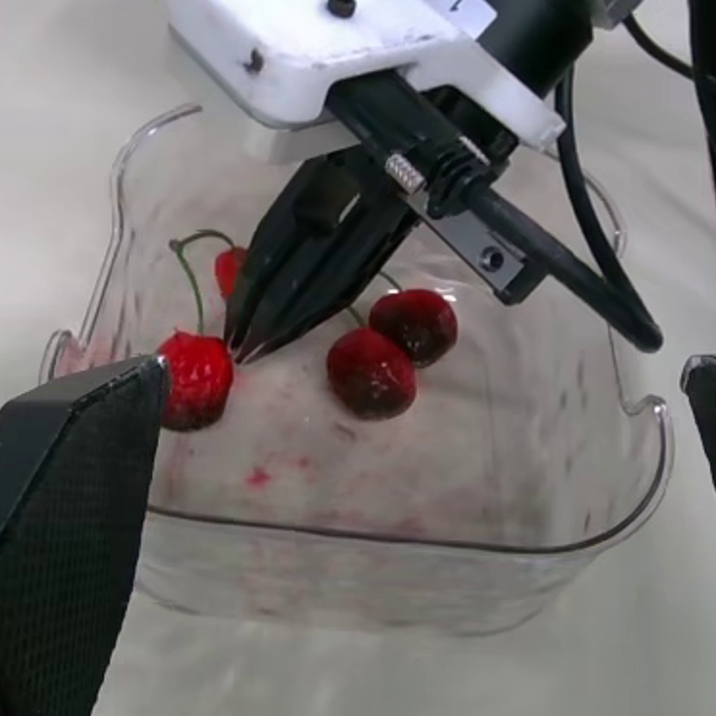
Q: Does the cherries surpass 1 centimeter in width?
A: Yes
